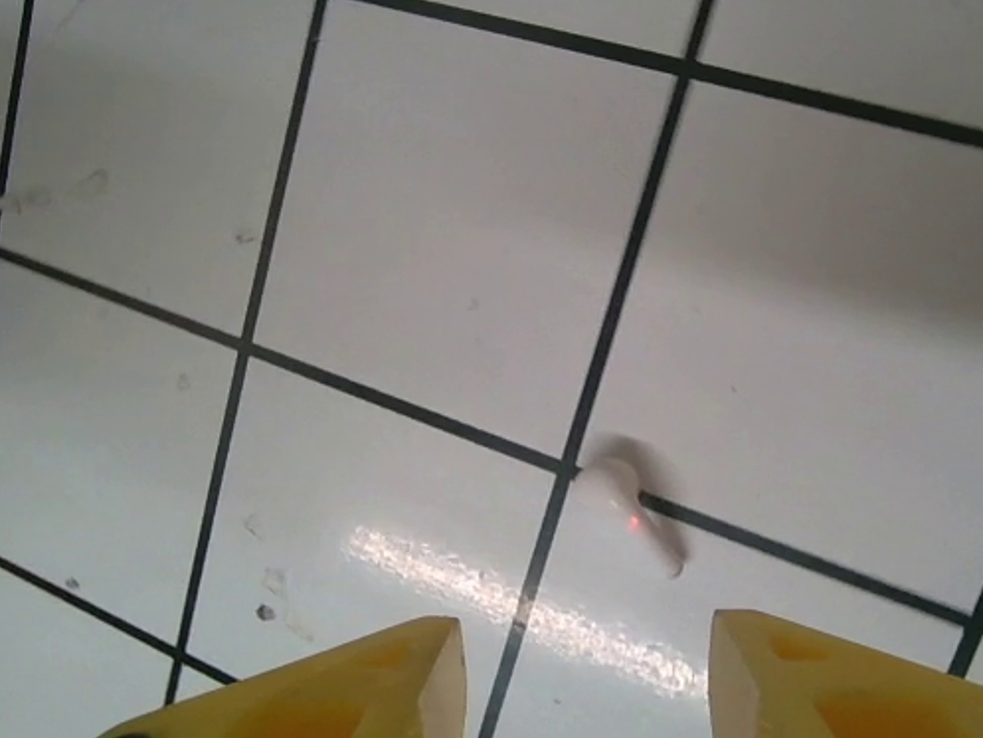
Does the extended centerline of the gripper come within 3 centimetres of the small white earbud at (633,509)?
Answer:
no
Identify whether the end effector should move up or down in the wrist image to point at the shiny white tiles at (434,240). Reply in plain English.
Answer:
Pointing the TCP at the shiny white tiles at (434,240) means moving it in the image up.
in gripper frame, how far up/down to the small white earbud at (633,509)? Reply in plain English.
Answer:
The TCP, moving up or down in gripper coordinates to center on the small white earbud at (633,509), needs to go 4.4 centimetres down.
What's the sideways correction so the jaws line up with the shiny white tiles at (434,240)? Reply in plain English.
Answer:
I need to move sideways to line up with the shiny white tiles at (434,240), and the move is 3.7 centimetres to the left.
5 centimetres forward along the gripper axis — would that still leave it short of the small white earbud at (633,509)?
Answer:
yes
